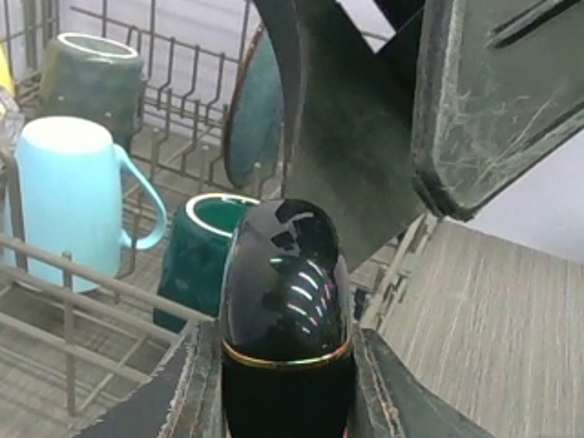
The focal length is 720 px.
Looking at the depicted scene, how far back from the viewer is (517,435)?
1.687 feet

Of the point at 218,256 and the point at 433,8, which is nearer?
the point at 433,8

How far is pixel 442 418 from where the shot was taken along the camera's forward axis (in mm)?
91

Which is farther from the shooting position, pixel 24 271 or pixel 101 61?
pixel 101 61

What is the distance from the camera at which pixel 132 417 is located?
0.304ft

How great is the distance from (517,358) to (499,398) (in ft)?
0.186

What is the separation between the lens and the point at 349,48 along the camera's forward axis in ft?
0.725

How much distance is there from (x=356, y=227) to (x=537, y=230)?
2.137ft

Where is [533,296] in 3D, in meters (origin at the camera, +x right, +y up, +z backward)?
(0.228, -0.074, -0.668)

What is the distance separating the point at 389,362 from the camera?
0.380ft

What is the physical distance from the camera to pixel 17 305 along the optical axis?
54.6cm

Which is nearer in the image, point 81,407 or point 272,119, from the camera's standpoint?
point 81,407

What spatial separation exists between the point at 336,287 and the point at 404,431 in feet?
0.110

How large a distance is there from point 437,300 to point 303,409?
544 millimetres

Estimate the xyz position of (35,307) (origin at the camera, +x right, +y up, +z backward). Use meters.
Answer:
(-0.195, -0.068, -0.547)

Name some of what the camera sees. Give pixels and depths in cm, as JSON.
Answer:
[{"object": "glossy black charging case", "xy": [289, 333], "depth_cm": 10.8}, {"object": "light blue cup", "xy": [70, 187], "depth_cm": 47.3}]

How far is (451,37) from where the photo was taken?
13.4 centimetres

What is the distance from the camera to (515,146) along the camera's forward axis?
0.432 ft
